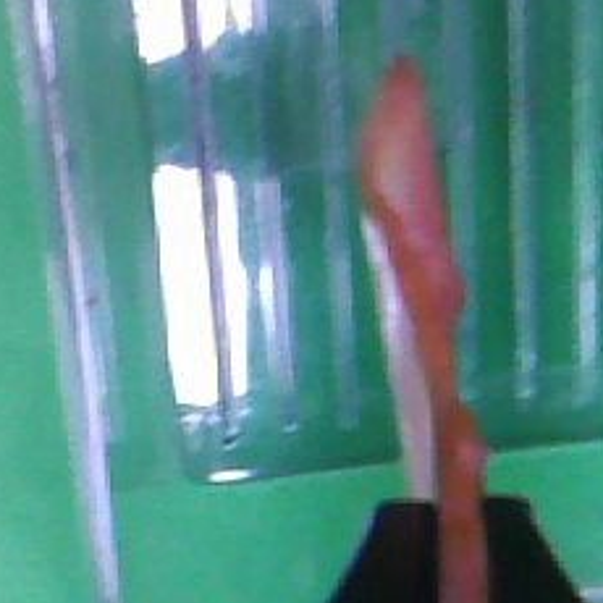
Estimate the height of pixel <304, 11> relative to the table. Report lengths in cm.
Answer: Around 0.0 cm
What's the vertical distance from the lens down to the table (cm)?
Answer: Around 21.8 cm
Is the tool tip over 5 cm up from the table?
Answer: Yes
